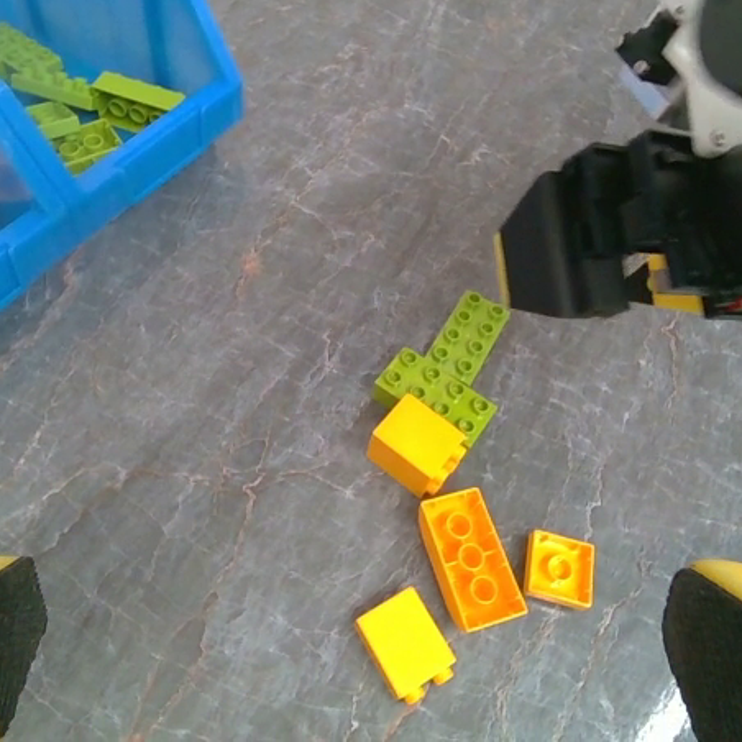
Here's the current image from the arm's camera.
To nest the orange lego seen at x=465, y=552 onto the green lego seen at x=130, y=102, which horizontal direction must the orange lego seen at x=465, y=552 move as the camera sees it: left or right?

left

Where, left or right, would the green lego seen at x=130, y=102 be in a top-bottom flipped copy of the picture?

left

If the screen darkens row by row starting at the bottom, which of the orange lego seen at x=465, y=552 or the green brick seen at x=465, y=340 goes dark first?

the orange lego

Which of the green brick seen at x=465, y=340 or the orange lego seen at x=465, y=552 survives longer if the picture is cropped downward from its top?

the orange lego

